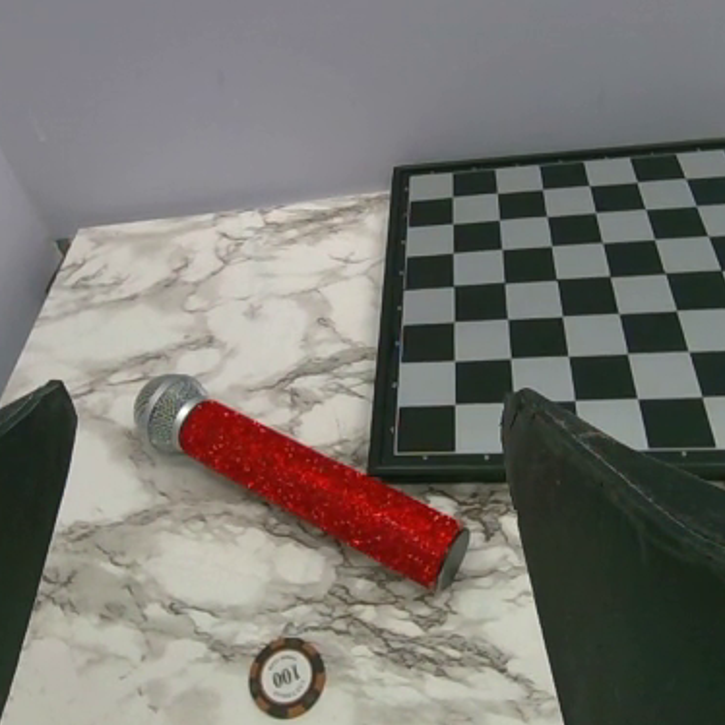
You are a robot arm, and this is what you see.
The red glitter microphone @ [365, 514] is positioned to the gripper's right.
In the pointing direction, the distance still to close between the jaws and the red glitter microphone is 0.10 m.
